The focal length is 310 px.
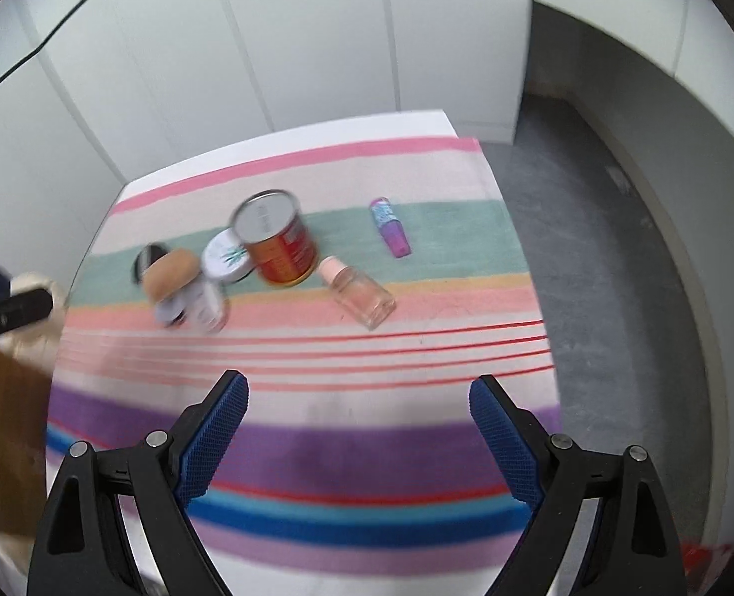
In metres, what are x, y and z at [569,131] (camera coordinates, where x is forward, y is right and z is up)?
(1.016, 0.923, 0.743)

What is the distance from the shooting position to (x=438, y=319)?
22.2 centimetres

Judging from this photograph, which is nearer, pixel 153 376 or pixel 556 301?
pixel 153 376

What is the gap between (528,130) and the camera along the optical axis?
1.02m

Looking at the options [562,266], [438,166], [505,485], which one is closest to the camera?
[505,485]

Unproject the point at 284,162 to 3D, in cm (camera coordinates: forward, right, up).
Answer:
(33.5, -9.9, 16.2)

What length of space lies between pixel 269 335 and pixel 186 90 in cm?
110.4

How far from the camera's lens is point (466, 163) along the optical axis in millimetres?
300

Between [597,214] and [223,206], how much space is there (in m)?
1.07

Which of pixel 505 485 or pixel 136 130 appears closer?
pixel 505 485

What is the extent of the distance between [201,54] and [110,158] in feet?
2.54

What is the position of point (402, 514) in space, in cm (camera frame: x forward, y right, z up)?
(16.1, 2.4, -13.9)

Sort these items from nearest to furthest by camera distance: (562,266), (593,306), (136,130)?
(593,306)
(562,266)
(136,130)

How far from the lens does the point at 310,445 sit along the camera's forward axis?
190 millimetres

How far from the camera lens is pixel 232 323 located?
0.792 ft

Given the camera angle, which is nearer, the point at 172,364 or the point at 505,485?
the point at 505,485

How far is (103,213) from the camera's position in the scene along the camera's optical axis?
1.01 m

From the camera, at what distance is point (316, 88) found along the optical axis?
0.84 meters

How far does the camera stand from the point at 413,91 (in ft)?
2.77

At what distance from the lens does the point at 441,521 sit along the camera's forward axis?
0.510 ft

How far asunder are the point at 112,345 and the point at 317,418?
0.25m

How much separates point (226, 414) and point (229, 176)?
0.34m

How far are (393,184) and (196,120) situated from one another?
1.07 m
